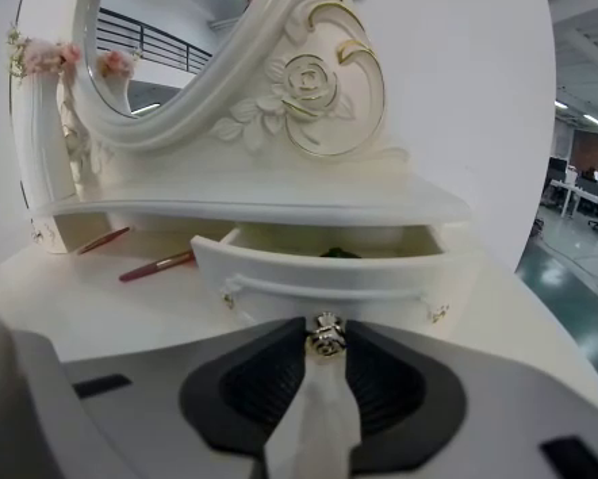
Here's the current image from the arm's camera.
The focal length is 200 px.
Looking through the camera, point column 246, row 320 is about 13.1 cm away.
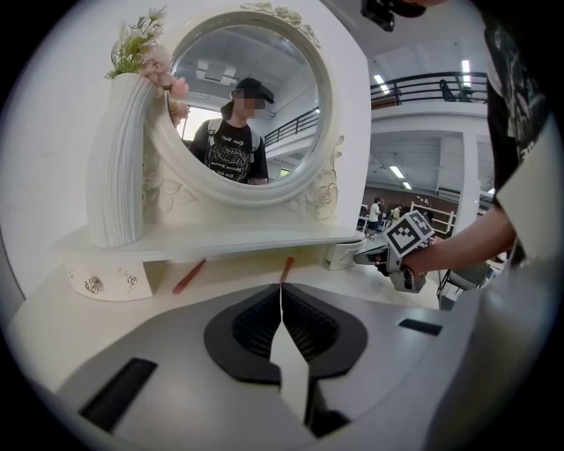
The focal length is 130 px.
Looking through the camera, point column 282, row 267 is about 31.9 cm away.
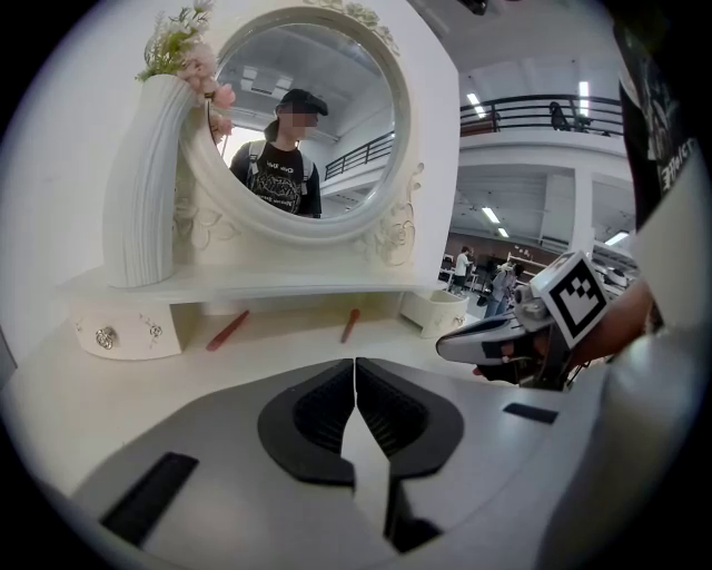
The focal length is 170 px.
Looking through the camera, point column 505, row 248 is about 362.3 cm away.
